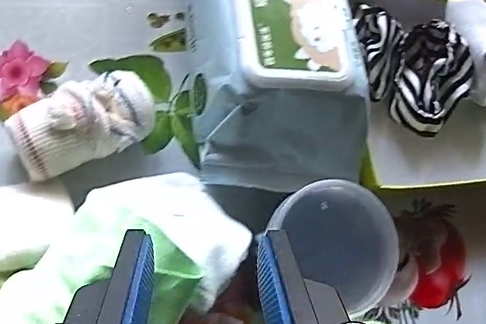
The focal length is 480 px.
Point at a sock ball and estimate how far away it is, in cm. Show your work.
Location: (81, 123)
Opposite edges: (15, 148), (151, 93)
Size in the image = sqrt((151 - 15)^2 + (148 - 93)^2) = 147 px
Physical size ≈ 7.8 cm
Distance from the camera = focal length * physical size / size in the image = 480 * 7.8 / 147 = 25.5 cm
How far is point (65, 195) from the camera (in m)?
0.247
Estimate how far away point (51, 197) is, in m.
0.243
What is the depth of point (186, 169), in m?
0.283
